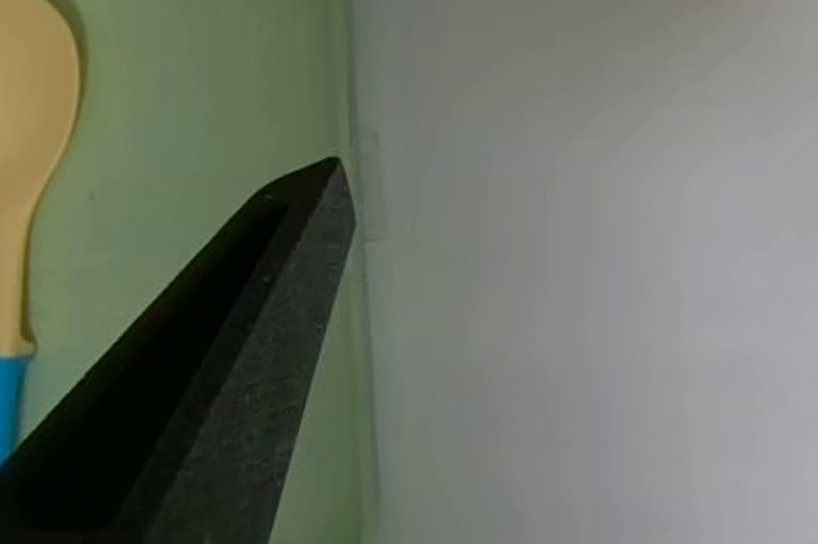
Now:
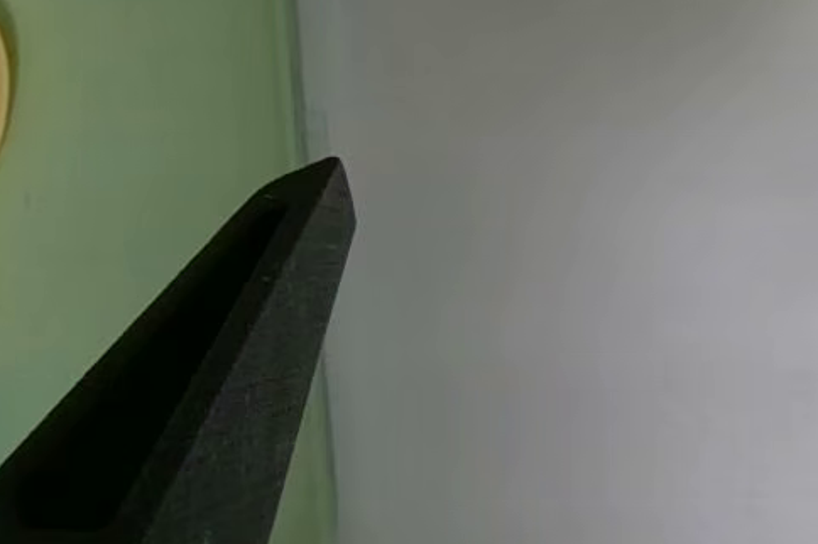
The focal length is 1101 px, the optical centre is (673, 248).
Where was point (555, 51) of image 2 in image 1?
[592, 59]
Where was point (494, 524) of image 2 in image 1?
[526, 505]
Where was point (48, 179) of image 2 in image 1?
[112, 173]
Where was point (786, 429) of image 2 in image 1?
[805, 420]
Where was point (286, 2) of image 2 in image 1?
[340, 9]
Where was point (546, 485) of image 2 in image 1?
[577, 469]
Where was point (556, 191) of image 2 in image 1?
[591, 191]
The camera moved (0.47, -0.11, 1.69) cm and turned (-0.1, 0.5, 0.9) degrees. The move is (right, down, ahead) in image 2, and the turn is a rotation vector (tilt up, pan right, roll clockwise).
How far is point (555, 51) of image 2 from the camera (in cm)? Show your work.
Match in image 1: (592, 59)
Lens distortion: small
Corrected for the turn = (592, 59) rotated by (0.1, -0.5, -0.9) degrees = (579, 58)
Parallax in x = 579 - 555 = 24 px
Pixels from centre = 579 - 673 = -94 px
Depth = (focal length · move right - pixels from centre · move ahead) / parallax = (1101 · 0.47 - (-94) · 1.69) / 24 = (517.47 - (-158.86)) / 24 = 676.33 / 24 = 28.2 cm
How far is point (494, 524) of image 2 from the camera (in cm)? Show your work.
Match in image 1: (526, 505)
Lens distortion: small
Corrected for the turn = (526, 505) rotated by (0.1, -0.5, -0.9) degrees = (520, 506)
Parallax in x = 520 - 494 = 26 px
Pixels from centre = 520 - 673 = -153 px
Depth = (focal length · move right - pixels from centre · move ahead) / parallax = (1101 · 0.47 - (-153) · 1.69) / 26 = (517.47 - (-258.57)) / 26 = 776.04 / 26 = 29.8 cm
